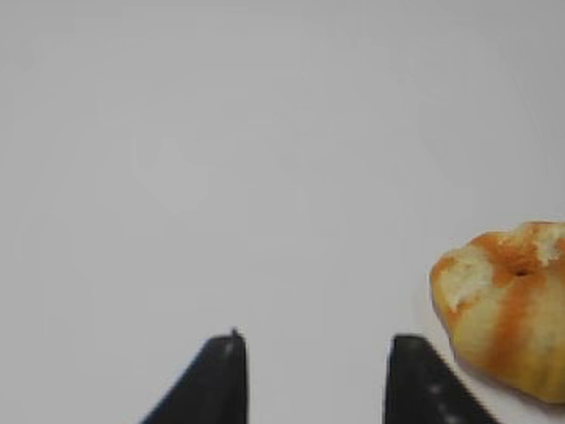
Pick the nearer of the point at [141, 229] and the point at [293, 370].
The point at [293, 370], it seems.
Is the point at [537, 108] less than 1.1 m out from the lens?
Yes.
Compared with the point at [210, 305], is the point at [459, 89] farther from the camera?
Yes.
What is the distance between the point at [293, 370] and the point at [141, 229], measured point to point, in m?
Somewhere around 0.125 m.
